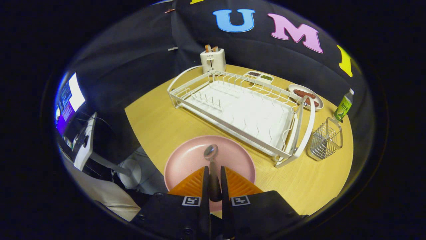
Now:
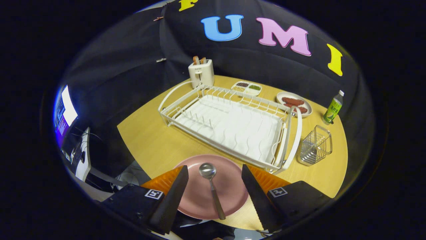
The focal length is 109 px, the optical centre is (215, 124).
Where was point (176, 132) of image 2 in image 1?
[183, 114]
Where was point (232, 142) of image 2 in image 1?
[242, 124]
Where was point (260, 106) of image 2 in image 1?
[271, 93]
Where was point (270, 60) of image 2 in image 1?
[282, 53]
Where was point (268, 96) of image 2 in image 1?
[279, 86]
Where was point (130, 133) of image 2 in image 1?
[137, 114]
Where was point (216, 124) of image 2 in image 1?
[225, 107]
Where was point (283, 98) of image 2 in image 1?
[294, 90]
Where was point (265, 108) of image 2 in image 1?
[276, 95]
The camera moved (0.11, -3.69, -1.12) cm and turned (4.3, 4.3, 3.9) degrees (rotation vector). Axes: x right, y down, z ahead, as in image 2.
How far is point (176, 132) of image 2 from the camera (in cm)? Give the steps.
Match in image 1: (183, 114)
Lens distortion: small
Corrected for the turn = (183, 114) rotated by (-4.3, -4.3, -3.9) degrees = (174, 125)
Disparity in y = 125 - 132 = -7 px, too small to triangulate
Estimated depth: about 36.1 cm
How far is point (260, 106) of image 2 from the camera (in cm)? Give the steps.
Match in image 1: (271, 93)
Lens distortion: too large to triangulate
Estimated depth: about 42.4 cm
